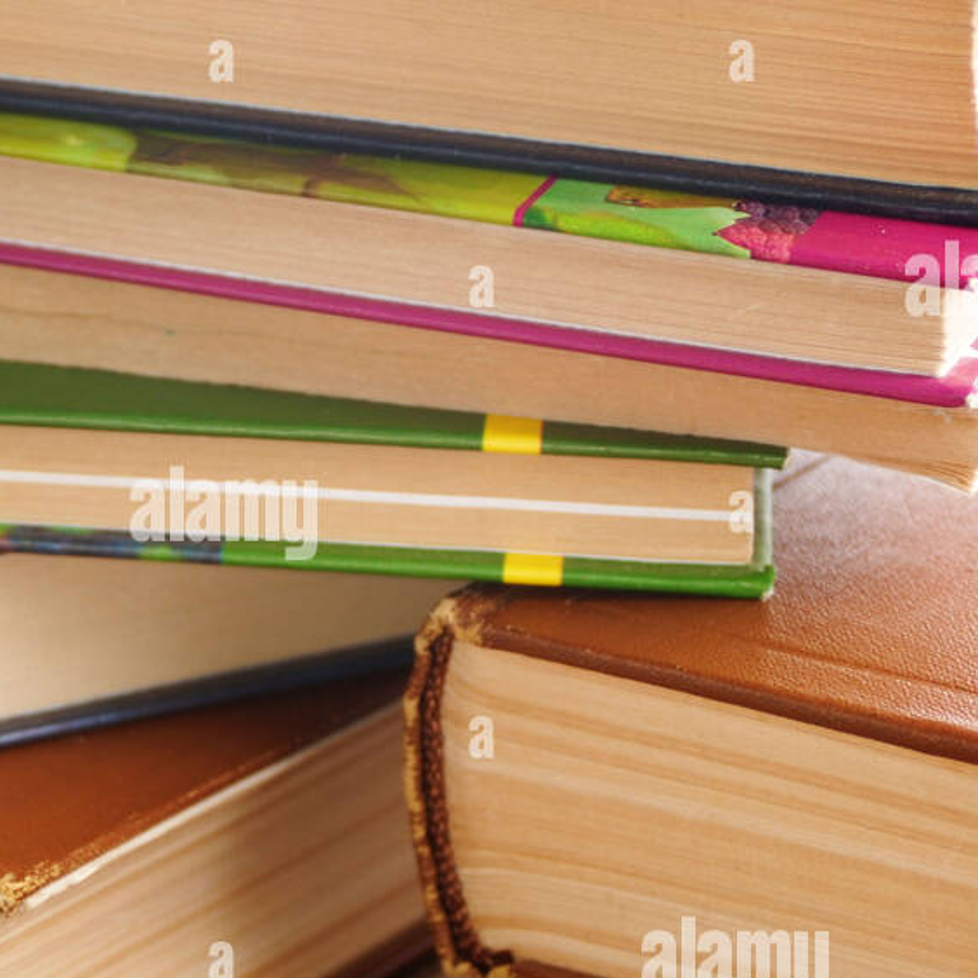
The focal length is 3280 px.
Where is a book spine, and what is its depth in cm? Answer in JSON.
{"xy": [432, 788], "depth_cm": 40.2}
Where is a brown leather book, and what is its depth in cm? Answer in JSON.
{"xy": [725, 793], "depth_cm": 38.0}
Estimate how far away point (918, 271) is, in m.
0.373
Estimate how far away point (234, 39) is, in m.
0.392
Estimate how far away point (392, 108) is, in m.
0.391
